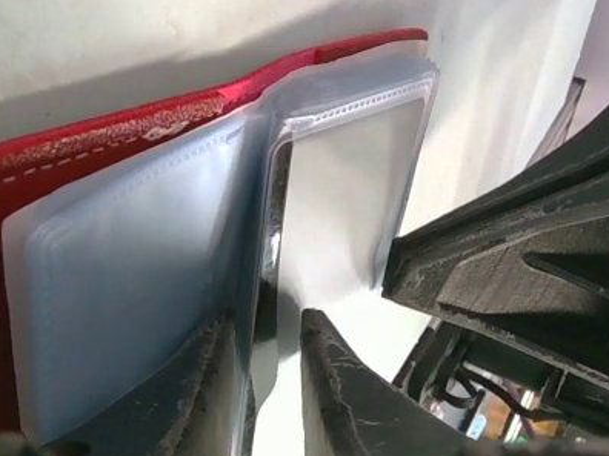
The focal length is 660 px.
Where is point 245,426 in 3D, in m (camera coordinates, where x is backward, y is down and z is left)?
(-0.157, 0.048, 0.014)

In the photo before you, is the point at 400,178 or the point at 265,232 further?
the point at 400,178

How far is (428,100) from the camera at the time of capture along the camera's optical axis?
0.172 meters

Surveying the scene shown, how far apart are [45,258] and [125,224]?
1.5cm

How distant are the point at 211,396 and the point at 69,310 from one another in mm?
24

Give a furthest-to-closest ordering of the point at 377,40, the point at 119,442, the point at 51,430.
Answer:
the point at 377,40 → the point at 51,430 → the point at 119,442

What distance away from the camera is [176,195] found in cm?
10.8

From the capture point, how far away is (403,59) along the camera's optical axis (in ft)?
0.553

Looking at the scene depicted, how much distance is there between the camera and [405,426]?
0.269ft

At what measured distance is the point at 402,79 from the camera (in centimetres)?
15.8

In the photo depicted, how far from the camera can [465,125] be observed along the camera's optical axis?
0.990 feet

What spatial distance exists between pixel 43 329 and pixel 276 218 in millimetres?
57

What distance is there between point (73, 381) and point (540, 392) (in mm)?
410

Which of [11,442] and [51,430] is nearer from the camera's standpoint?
[11,442]

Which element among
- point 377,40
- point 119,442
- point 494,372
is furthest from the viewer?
point 494,372

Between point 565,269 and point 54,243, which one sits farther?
point 565,269

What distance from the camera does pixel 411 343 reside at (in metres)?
0.379

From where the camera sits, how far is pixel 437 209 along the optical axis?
317mm

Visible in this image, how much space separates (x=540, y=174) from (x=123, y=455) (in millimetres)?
148

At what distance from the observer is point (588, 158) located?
18.6 centimetres

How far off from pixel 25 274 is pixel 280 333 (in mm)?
79

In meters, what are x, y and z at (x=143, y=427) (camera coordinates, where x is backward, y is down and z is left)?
(-0.080, 0.025, 0.020)

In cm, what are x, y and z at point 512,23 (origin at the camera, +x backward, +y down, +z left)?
(-31.3, -9.4, -9.6)
